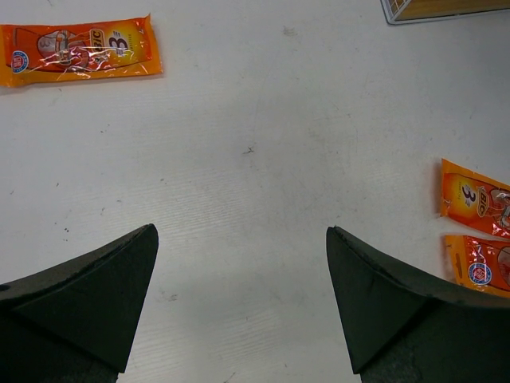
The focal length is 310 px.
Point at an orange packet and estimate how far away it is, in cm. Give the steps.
Position in the image: (37, 53)
Edges: (77, 25), (81, 79)
Apparent span = sqrt((81 - 77)**2 + (79 - 25)**2) = 54 px
Real span ~ 6.1 cm
Depth = focal length * real span / apparent span = 310 * 6.1 / 54 = 35.0 cm
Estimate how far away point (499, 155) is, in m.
0.418
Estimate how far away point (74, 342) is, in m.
0.081
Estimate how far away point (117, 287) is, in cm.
10.6
